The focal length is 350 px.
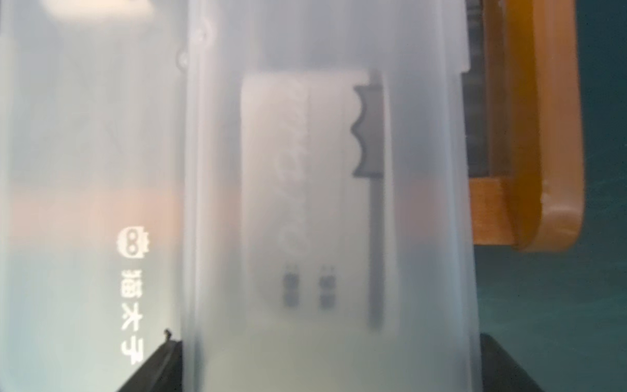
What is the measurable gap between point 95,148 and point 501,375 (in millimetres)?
128

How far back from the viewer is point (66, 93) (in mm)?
114

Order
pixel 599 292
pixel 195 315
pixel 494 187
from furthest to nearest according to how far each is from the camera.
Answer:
pixel 599 292 → pixel 494 187 → pixel 195 315

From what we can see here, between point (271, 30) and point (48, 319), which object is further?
point (48, 319)

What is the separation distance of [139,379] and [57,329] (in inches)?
2.34

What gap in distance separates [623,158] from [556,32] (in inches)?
2.57

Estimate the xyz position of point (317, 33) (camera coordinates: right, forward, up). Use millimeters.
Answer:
(1, 92, 41)

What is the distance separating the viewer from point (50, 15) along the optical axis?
0.114 meters

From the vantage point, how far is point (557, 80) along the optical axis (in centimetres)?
9.2

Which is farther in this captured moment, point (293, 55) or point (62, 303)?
point (62, 303)

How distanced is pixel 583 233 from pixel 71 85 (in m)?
0.188

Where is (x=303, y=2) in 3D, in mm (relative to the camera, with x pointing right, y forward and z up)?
(-3, 94, 50)

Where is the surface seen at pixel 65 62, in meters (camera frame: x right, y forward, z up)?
(-0.084, 0.114, 0.042)

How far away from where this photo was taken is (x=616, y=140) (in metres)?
0.127

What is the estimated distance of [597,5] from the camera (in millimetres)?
125

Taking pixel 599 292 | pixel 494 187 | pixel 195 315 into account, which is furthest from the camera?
pixel 599 292

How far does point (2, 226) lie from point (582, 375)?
8.43 inches

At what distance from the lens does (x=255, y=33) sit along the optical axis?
0.308ft

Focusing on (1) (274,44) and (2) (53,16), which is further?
(2) (53,16)

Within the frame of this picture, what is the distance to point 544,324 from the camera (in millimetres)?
134

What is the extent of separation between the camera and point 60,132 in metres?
0.115

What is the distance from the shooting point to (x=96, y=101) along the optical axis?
0.113m
